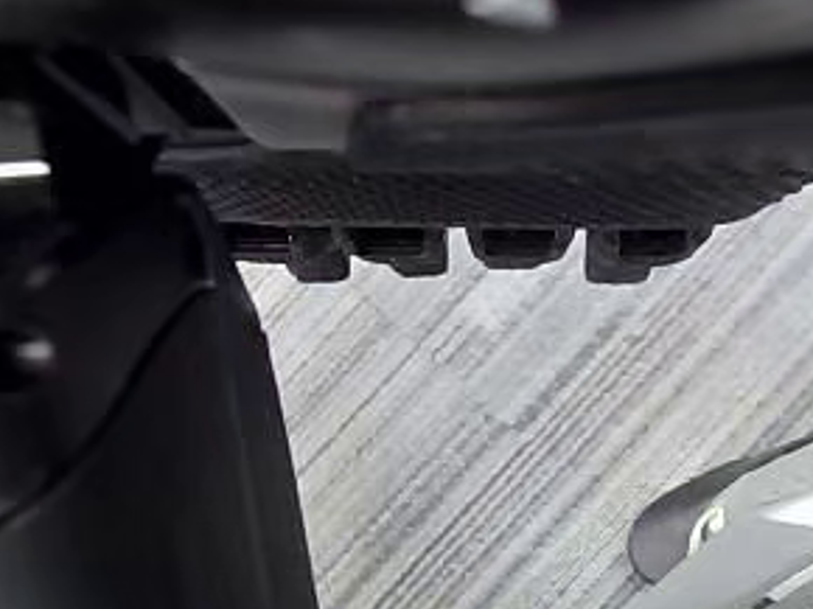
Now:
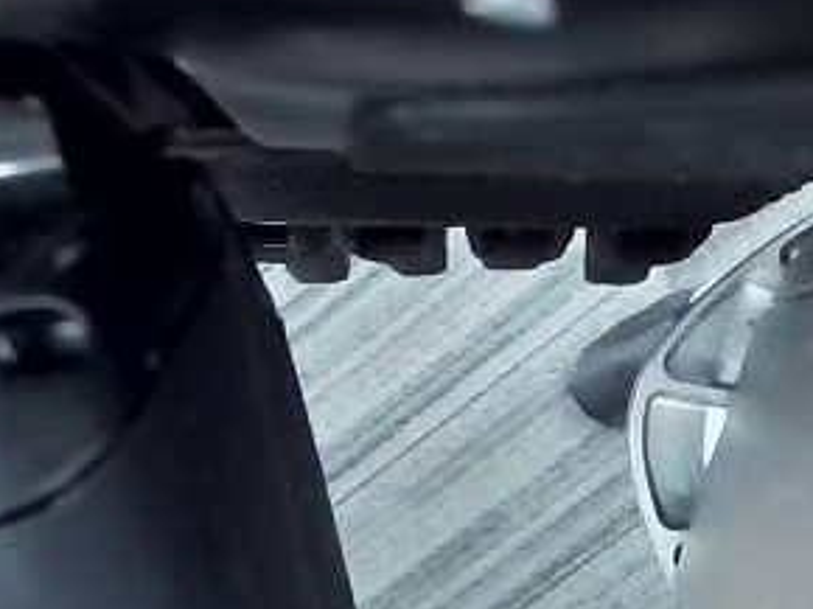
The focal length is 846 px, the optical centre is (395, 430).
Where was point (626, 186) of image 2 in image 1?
on the gripper
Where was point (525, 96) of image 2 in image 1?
on the gripper
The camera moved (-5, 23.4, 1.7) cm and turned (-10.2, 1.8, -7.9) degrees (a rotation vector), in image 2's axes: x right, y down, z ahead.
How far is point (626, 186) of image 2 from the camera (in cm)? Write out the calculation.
In image 1: it moves with the camera, so can't triangulate
Depth by eye: about 8.7 cm
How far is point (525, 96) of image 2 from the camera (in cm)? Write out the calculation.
In image 1: it moves with the camera, so can't triangulate
Depth by eye: about 5.3 cm
